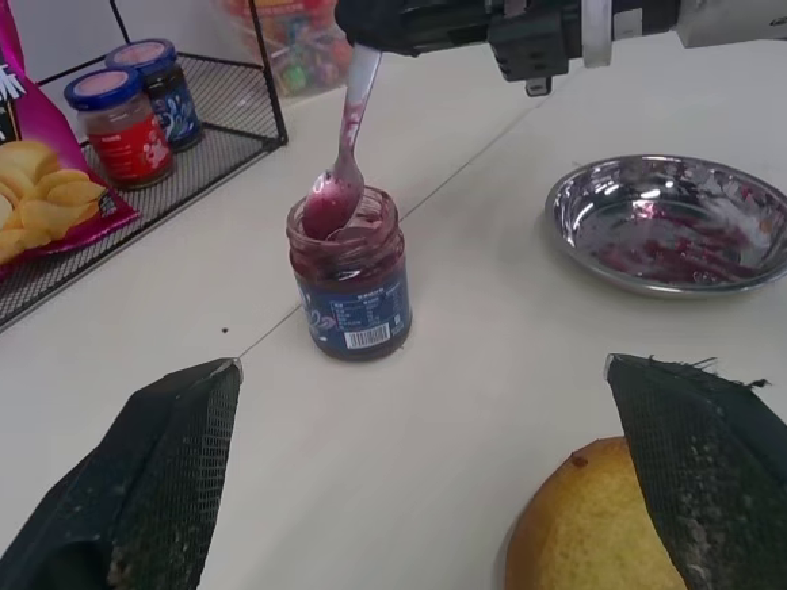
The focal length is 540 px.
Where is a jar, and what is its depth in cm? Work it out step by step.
Pixel: (350, 274)
Edges: (298, 286), (404, 266)
Size in pixels = sqrt((404 - 298)^2 + (286 - 266)^2) = 108 px
Actual size: about 5.4 cm
Distance from the camera = focal length * actual size / size in pixels = 540 * 5.4 / 108 = 27.0 cm
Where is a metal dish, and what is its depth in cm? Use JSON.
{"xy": [667, 226], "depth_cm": 33.8}
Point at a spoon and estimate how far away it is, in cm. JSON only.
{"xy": [335, 195], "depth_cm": 25.3}
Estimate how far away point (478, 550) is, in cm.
21.8
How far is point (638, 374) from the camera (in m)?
0.090
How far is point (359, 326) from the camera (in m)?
0.275
